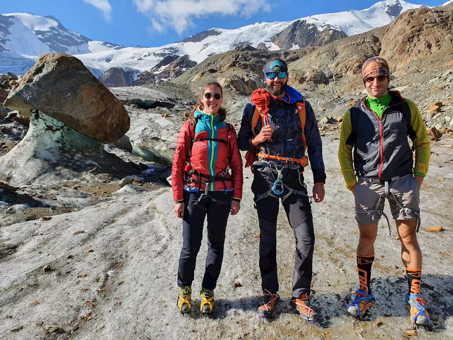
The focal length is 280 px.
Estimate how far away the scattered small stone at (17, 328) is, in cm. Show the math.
Edge pixels: (10, 330), (23, 326)
Real size ≈ 14.7 cm
Apparent size = √((23 - 10)² + (330 - 326)²) = 14 px
Distance from the camera = focal length · real size / apparent size = 280 · 14.7 / 14 = 294.0 cm
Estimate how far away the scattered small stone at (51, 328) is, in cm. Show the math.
Edge pixels: (45, 329), (58, 328)
Real size ≈ 15.1 cm
Apparent size = √((58 - 45)² + (329 - 328)²) = 13 px
Distance from the camera = focal length · real size / apparent size = 280 · 15.1 / 13 = 325.2 cm
